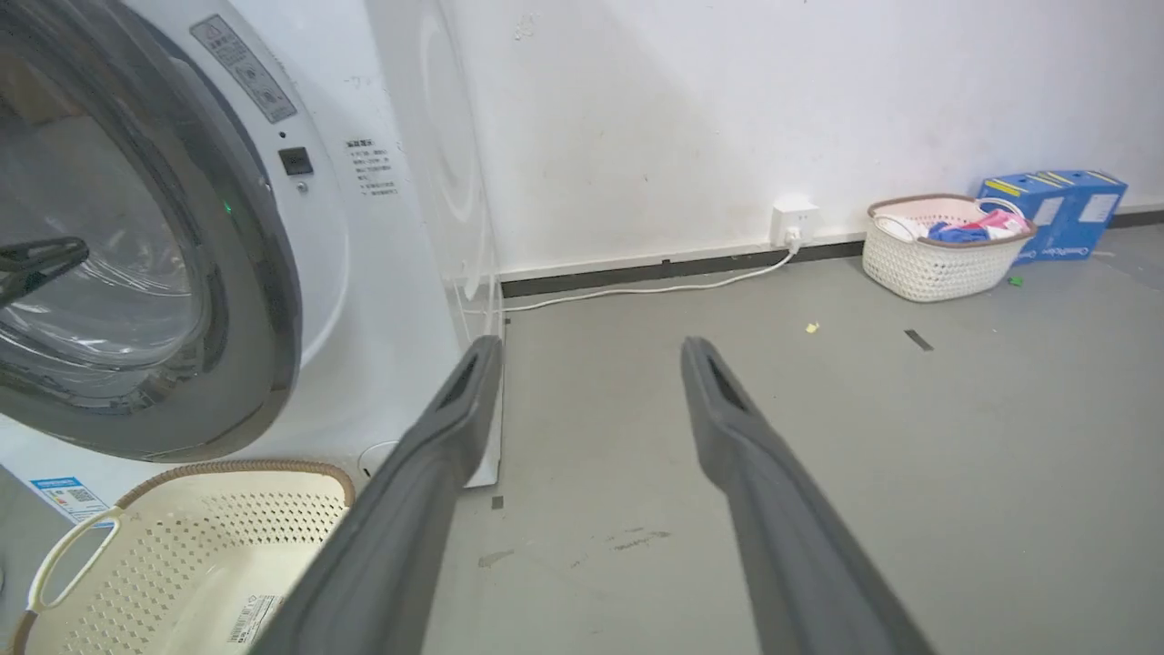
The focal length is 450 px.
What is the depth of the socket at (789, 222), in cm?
111.6
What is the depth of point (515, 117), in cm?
87.0
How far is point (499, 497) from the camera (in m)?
0.653
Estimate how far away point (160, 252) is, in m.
0.427
